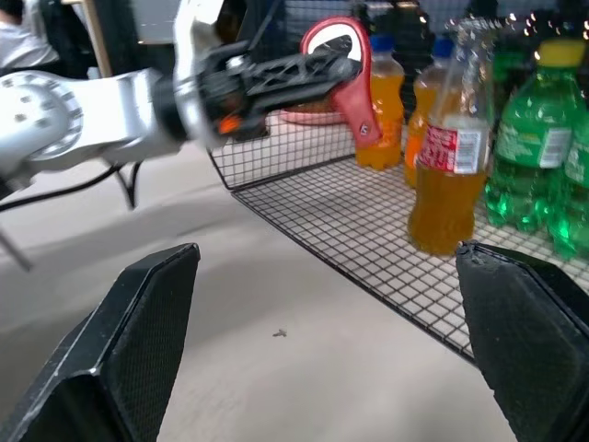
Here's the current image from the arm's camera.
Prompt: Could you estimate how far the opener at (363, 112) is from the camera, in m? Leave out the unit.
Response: 0.243

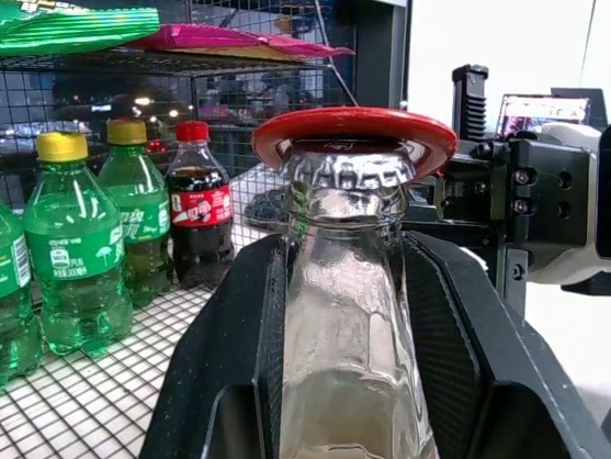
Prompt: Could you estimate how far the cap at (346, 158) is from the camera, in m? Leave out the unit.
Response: 0.090

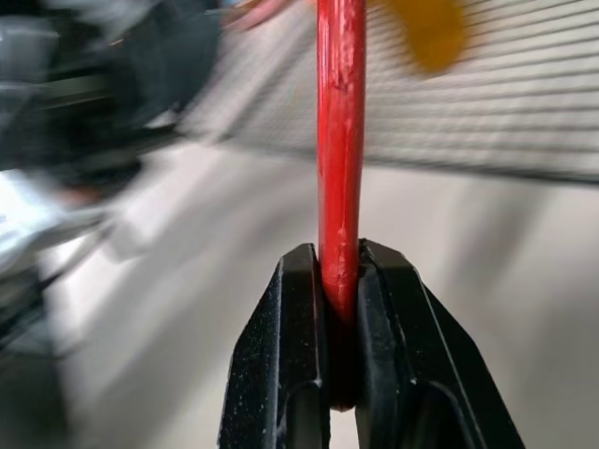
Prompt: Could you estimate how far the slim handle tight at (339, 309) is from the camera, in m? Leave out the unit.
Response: 0.074

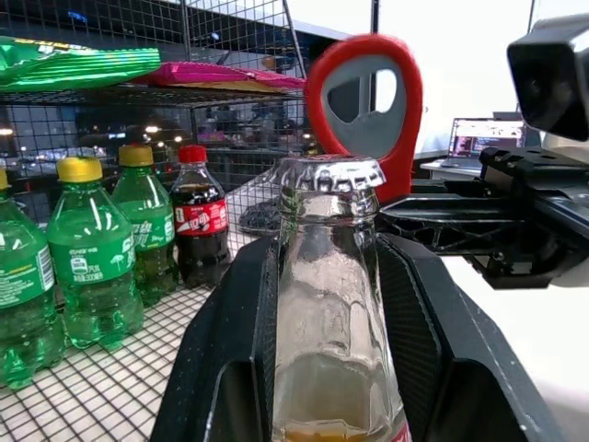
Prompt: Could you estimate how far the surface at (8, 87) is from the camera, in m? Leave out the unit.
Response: 0.151

